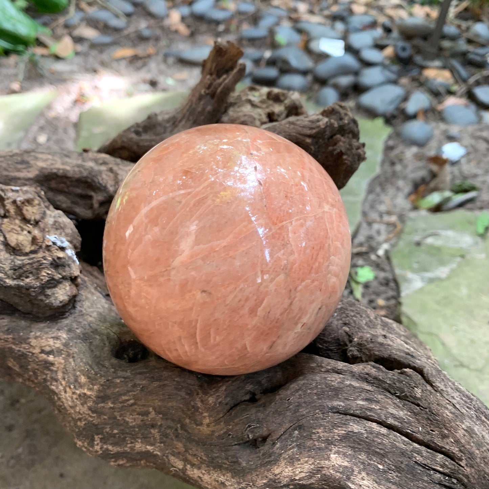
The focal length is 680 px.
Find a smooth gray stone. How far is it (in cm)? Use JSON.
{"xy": [337, 67], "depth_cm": 63.0}
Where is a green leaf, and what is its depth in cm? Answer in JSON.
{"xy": [434, 199], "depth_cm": 53.7}
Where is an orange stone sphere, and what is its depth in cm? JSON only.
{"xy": [227, 249], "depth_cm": 30.6}
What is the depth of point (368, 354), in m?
0.355
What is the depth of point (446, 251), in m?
0.496
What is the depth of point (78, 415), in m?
0.346
